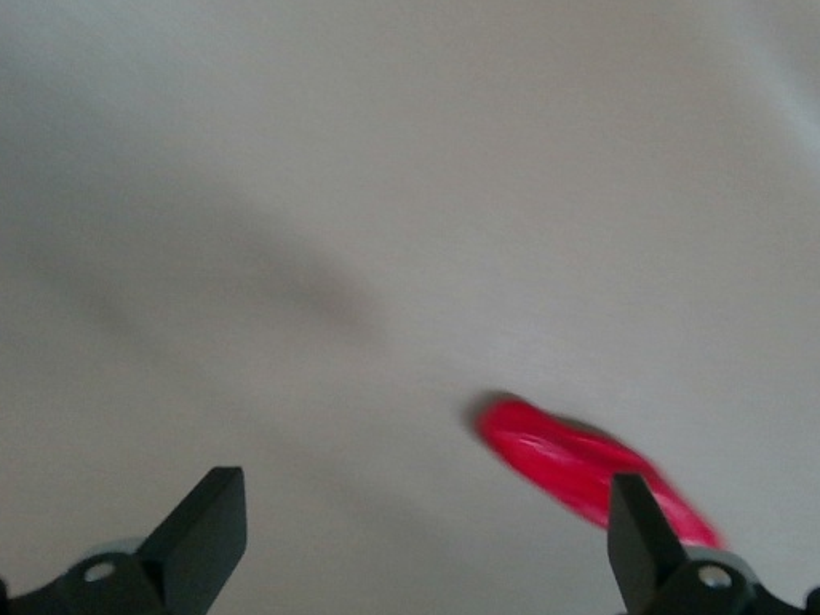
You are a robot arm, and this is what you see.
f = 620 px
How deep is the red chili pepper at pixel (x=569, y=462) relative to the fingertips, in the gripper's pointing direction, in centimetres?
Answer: 10.3 centimeters.
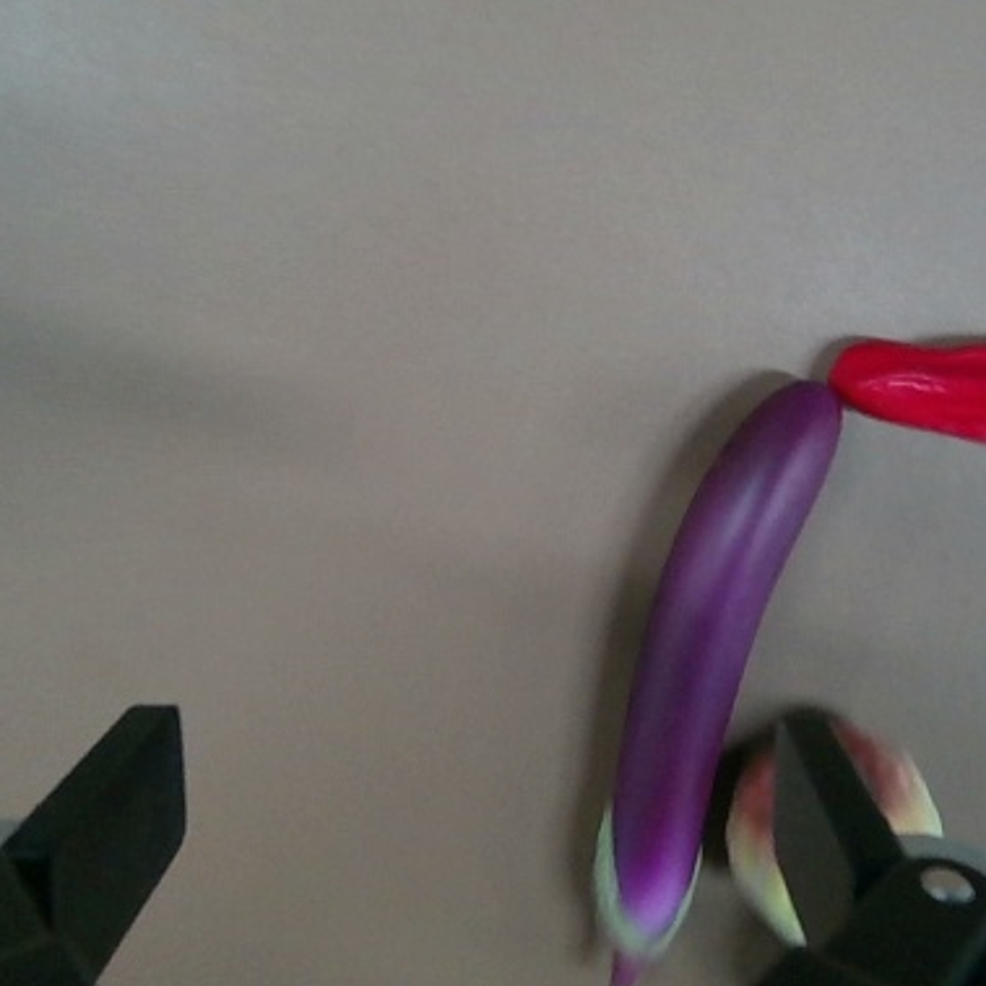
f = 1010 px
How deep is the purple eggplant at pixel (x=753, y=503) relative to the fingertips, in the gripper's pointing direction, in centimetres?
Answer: 18.5 centimeters.
